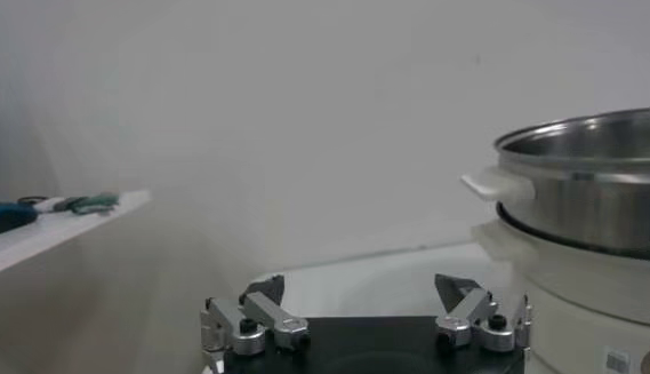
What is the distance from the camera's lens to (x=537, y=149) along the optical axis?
443 mm

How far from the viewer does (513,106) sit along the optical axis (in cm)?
63.1

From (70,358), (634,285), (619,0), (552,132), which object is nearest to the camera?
(634,285)

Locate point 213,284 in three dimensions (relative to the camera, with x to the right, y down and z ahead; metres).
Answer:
(-0.220, 0.191, 0.745)

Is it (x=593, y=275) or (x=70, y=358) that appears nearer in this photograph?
(x=593, y=275)

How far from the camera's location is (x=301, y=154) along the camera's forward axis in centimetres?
67.4

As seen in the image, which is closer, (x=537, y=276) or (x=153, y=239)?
(x=537, y=276)

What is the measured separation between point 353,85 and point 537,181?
1.299 feet

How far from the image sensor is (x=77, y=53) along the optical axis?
657 mm

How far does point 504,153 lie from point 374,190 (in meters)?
0.345

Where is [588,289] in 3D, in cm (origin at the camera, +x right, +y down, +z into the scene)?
(21.0, 8.2, 28.5)

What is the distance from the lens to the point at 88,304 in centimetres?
77.3

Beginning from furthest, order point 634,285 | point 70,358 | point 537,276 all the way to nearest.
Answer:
1. point 70,358
2. point 537,276
3. point 634,285

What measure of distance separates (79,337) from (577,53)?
1.091 m

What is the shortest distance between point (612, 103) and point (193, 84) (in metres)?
0.722

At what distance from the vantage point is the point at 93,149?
69.5 cm

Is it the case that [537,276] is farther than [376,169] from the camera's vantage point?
No

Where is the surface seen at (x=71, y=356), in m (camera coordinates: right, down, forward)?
(-0.534, 0.356, 0.803)

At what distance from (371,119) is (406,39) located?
0.463 ft

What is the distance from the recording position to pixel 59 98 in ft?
2.224

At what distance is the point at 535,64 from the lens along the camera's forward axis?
24.14 inches

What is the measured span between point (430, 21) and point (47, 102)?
0.676m

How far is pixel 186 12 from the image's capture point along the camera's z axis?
0.629 m
